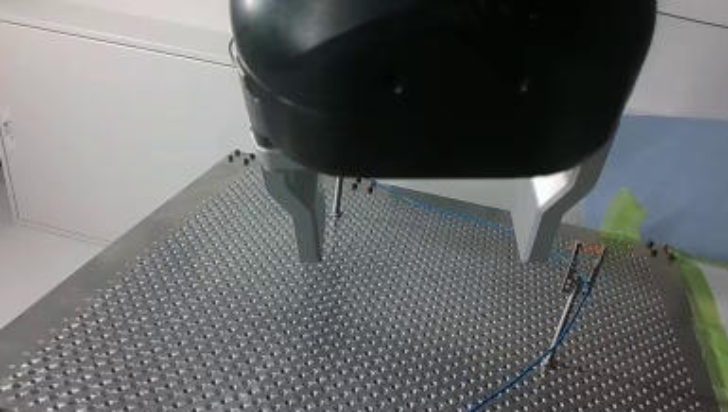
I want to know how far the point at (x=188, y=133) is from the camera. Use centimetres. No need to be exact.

169

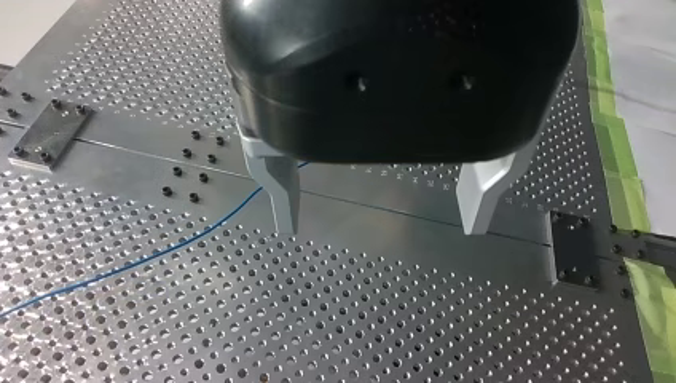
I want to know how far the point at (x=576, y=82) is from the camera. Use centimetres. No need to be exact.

77

